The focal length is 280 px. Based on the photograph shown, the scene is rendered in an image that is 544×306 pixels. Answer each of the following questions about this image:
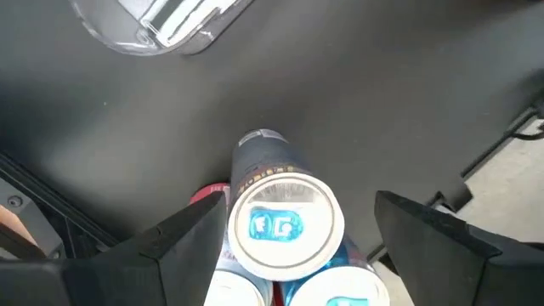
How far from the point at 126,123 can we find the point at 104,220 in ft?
0.297

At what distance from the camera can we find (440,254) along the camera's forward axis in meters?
0.072

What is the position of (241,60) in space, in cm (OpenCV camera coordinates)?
(-2.6, -7.7, 22.2)

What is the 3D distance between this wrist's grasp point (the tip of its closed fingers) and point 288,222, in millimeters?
11

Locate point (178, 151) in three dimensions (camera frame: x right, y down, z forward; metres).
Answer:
(-0.082, -0.004, 0.235)

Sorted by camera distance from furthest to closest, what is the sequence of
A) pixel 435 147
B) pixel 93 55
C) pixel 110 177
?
pixel 435 147 > pixel 110 177 > pixel 93 55

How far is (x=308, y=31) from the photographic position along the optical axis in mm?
223

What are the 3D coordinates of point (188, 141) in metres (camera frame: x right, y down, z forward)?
(-0.073, -0.012, 0.234)

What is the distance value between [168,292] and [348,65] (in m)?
0.220

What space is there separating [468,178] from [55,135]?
385 mm

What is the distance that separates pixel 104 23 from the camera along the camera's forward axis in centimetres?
20.4

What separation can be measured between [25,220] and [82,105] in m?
0.096

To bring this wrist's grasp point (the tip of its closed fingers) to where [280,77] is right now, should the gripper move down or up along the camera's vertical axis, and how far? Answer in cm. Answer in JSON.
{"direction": "up", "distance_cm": 8.4}

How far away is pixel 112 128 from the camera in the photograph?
0.224 meters

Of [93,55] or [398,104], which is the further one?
[398,104]

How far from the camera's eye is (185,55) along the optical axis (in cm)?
21.6

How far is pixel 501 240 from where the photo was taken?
0.066 m

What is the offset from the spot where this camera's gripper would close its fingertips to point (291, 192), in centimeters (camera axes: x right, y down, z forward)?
(-0.3, -0.4, 0.3)

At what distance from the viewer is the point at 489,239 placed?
66mm

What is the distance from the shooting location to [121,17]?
0.204 m

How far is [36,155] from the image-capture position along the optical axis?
0.728 feet

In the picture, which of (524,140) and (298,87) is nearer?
(298,87)

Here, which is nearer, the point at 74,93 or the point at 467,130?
the point at 74,93

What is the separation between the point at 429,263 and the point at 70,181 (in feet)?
0.871

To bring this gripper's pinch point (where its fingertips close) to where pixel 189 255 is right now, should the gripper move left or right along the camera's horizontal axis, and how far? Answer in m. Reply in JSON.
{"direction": "left", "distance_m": 0.034}

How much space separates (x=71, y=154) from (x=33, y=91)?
0.054 m

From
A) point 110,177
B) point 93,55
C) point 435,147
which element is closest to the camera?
point 93,55
